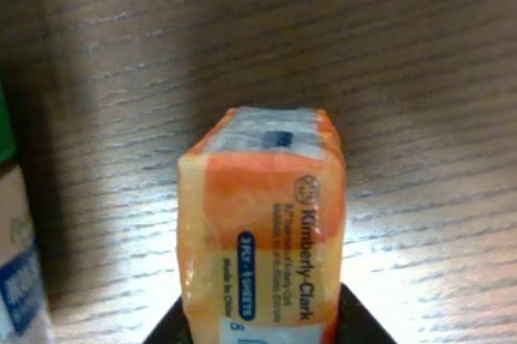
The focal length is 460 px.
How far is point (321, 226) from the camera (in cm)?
6.6
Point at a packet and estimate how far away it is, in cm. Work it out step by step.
Pixel: (261, 174)
Opposite edges: (179, 261), (340, 261)
Apparent span = 340 − 179 = 161 px
Physical span ≈ 2.4 cm
Depth = focal length × physical span ÷ apparent span = 460 × 2.4 ÷ 161 = 6.9 cm
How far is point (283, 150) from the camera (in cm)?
6.7
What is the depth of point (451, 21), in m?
0.107
